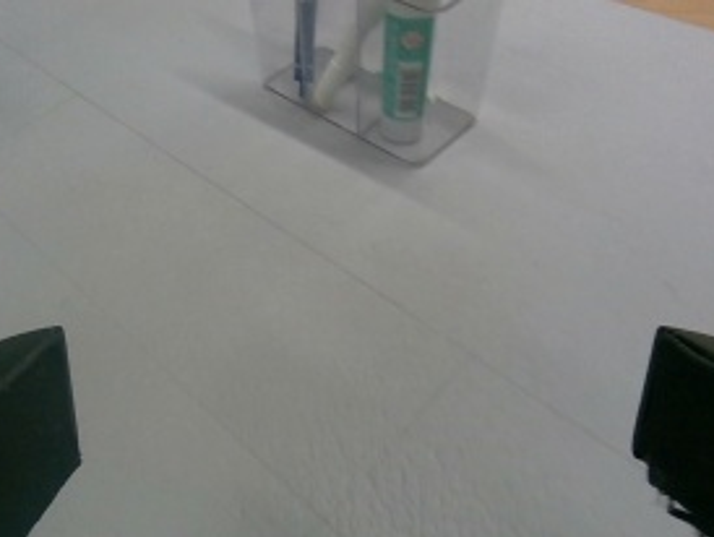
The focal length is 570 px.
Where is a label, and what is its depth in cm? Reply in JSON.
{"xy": [407, 37], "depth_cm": 25.2}
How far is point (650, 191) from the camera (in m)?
0.285
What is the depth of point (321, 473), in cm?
21.6
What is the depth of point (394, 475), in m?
0.213
